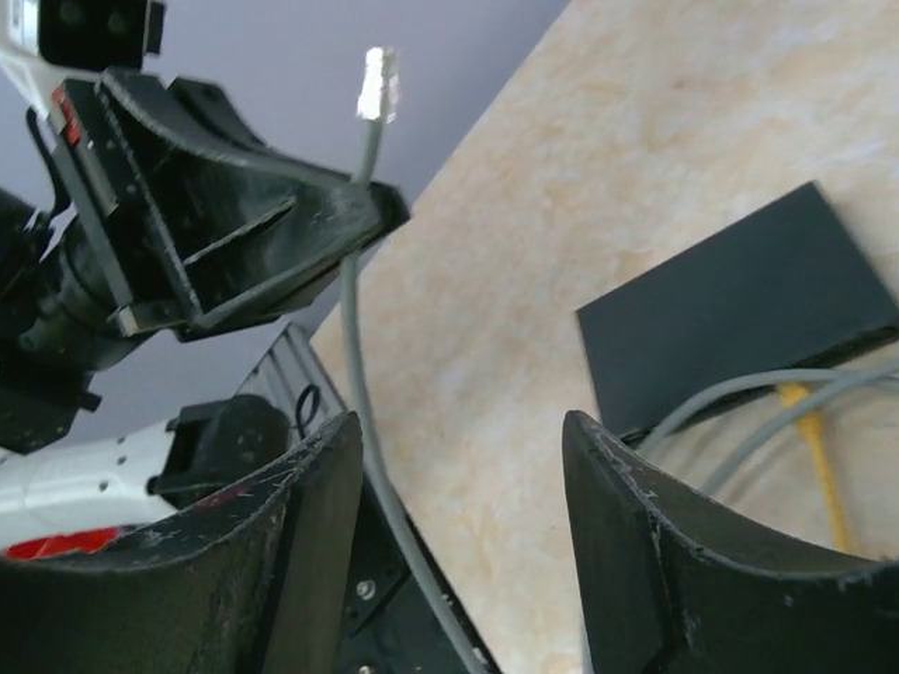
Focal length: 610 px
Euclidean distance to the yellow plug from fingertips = 21.5 centimetres.
